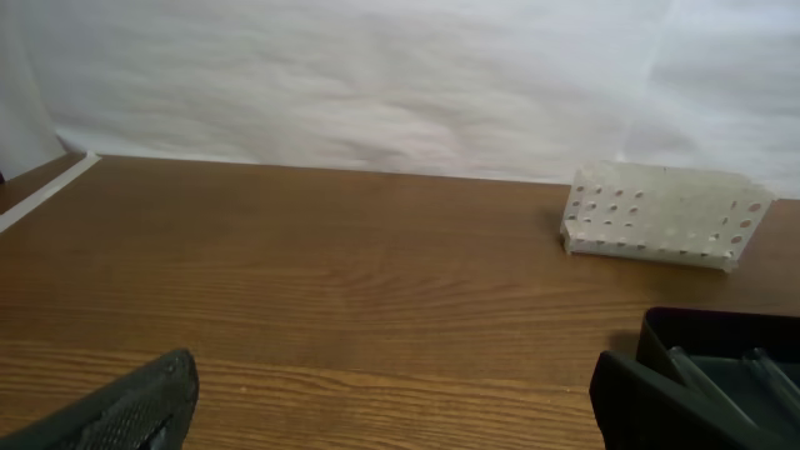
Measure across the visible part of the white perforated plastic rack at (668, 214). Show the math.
Real size ≈ 10.5 cm
Edges: (662, 261), (673, 167)
Size in the image = √((673 − 662)² + (261 − 167)²) = 95 px
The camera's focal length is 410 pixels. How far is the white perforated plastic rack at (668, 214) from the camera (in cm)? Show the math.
Distance from the camera = focal length × real size ÷ size in the image = 410 × 10.5 ÷ 95 = 45.3 cm
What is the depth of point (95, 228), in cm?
47.0
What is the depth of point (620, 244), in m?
0.46
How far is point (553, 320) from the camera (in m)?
0.37
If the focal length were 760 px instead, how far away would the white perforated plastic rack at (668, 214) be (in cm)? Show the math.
Distance from the camera = focal length × real size ÷ size in the image = 760 × 10.5 ÷ 95 = 84.0 cm
